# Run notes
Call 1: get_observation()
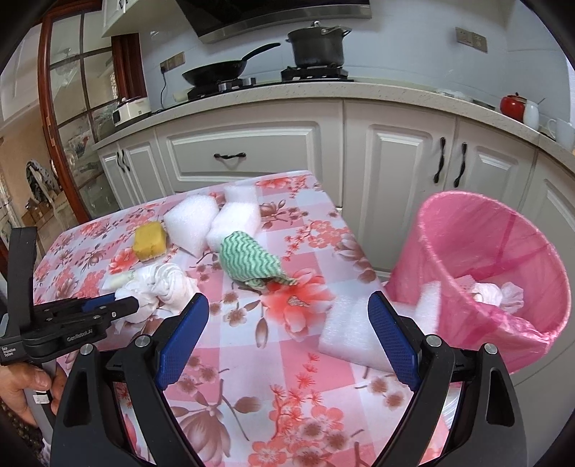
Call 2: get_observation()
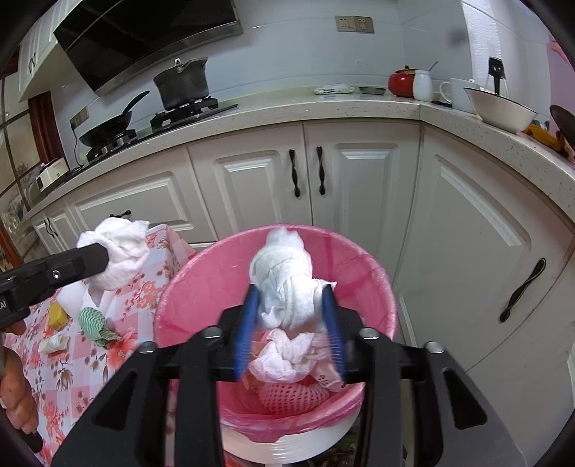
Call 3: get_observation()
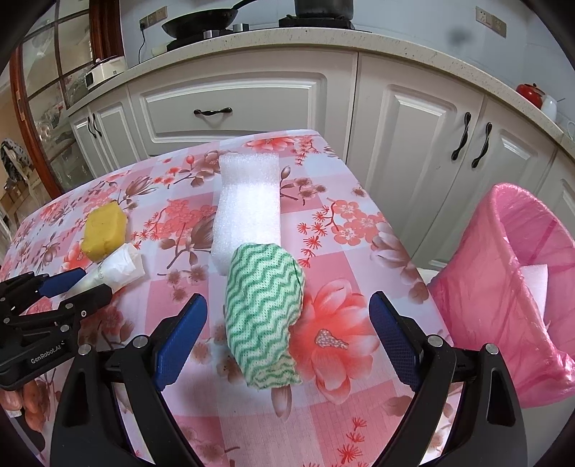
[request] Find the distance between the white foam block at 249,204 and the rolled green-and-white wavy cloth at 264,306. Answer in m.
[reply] 0.090 m
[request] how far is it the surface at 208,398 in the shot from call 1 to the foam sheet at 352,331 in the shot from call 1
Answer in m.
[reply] 0.135 m
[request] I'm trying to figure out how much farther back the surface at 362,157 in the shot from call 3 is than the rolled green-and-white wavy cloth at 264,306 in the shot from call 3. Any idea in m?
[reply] 0.390 m
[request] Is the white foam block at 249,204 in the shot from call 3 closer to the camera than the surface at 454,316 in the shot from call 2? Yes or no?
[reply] Yes
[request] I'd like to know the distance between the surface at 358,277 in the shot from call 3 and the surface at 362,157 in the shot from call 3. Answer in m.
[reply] 0.423 m
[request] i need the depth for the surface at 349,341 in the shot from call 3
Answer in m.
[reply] 0.135 m
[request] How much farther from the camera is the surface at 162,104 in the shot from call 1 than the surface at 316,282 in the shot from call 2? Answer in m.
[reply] 1.107 m
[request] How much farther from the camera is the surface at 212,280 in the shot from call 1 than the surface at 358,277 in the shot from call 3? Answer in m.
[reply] 0.085 m
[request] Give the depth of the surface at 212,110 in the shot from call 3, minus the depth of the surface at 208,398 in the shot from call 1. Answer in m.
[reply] 0.353 m
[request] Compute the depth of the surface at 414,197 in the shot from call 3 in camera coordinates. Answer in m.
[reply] 0.523 m
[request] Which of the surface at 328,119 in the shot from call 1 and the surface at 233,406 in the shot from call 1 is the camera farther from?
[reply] The surface at 328,119 in the shot from call 1
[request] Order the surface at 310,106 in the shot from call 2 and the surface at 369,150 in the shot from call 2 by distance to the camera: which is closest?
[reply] The surface at 310,106 in the shot from call 2
